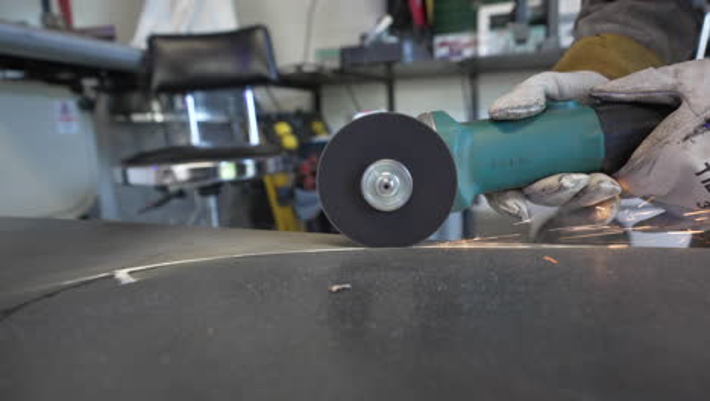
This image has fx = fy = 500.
Which one is closer to the lens, the blurred shelf at (x=420, y=70) or the angle grinder, in this image? Answer: angle grinder
open gripper how much for the black grinding disc? Give it in inches. Answer: 4.7
Check the length of the angle grinder. Give it in inches. Answer: 13.0
